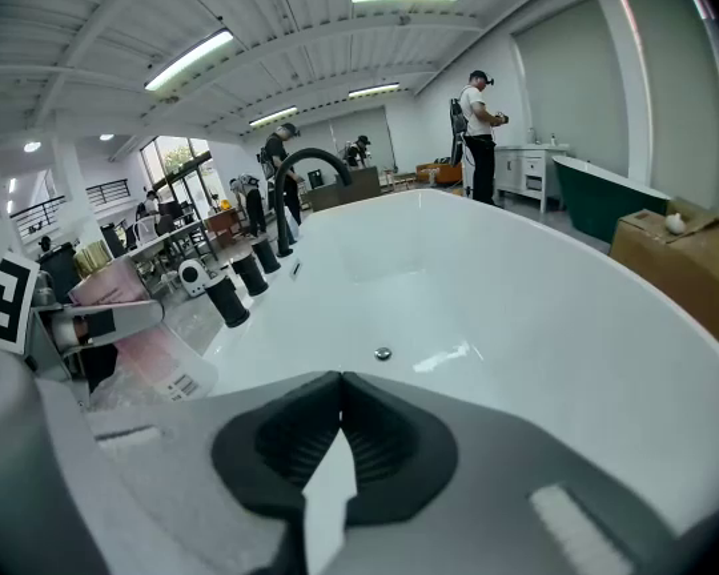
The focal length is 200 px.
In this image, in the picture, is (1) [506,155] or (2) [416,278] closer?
(2) [416,278]

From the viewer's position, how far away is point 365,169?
6.723 feet

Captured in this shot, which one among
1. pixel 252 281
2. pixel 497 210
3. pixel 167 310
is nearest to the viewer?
pixel 252 281

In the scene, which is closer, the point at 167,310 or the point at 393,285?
the point at 393,285

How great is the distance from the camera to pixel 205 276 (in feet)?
6.32

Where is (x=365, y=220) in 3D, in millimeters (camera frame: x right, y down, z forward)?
(38, -390, 1128)

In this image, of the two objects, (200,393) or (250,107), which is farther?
(250,107)

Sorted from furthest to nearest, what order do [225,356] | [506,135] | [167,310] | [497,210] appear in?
1. [506,135]
2. [167,310]
3. [497,210]
4. [225,356]

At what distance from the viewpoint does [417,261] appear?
121.9cm

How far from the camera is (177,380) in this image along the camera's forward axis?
0.543ft

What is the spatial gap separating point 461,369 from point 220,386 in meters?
0.70

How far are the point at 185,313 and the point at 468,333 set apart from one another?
93.38 inches

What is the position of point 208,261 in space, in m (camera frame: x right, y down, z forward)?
(-2.809, -0.452, 3.133)

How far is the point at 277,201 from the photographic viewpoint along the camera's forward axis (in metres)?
0.47

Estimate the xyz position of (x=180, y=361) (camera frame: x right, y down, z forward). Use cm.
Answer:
(-20.0, 8.8, 17.2)

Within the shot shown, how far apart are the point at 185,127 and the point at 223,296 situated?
17.563 feet

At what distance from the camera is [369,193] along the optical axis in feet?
7.16

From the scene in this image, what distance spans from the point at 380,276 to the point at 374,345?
0.54m

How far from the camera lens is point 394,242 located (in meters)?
1.19

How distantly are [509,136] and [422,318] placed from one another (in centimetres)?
392.4

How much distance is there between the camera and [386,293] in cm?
110.8

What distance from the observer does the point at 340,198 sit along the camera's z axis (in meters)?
2.18

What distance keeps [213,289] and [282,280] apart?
0.20 meters
